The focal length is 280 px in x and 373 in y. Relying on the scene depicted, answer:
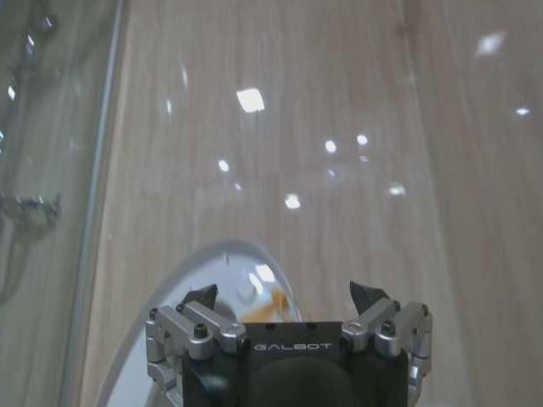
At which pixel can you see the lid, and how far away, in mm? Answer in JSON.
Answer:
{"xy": [202, 262], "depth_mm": 546}

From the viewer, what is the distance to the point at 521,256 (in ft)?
1.139

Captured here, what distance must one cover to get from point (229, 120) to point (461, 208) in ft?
2.327

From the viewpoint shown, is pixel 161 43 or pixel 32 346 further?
pixel 161 43

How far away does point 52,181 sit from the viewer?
3.544 feet

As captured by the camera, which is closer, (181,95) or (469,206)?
(469,206)

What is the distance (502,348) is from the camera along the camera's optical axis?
1.320 feet

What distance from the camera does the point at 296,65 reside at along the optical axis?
3.114 feet

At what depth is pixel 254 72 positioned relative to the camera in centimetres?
98.9

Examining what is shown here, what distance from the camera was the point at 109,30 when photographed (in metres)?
1.266

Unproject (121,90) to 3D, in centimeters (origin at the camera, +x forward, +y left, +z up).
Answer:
(115.1, 62.0, 34.9)

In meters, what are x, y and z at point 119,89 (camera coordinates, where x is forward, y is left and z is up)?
(1.154, 0.629, 0.353)

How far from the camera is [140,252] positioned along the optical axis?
914 millimetres

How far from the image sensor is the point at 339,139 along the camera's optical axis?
0.839 m

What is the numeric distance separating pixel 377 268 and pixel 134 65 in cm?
110.6

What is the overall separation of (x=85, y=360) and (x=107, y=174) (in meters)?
0.488

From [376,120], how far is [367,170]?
0.410 ft

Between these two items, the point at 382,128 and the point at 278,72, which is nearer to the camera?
the point at 382,128
